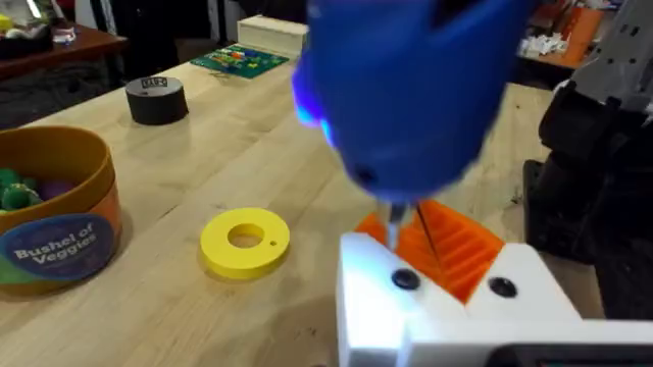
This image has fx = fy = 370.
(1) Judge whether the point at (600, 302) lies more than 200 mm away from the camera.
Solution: Yes.
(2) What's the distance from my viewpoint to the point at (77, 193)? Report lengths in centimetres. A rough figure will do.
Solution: 28 cm.
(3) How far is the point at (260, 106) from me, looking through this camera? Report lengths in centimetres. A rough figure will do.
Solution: 66 cm.
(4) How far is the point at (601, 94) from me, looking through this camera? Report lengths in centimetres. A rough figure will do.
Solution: 34 cm.
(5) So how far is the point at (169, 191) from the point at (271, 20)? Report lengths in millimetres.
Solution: 673 mm.
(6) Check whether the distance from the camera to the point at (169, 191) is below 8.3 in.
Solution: No.
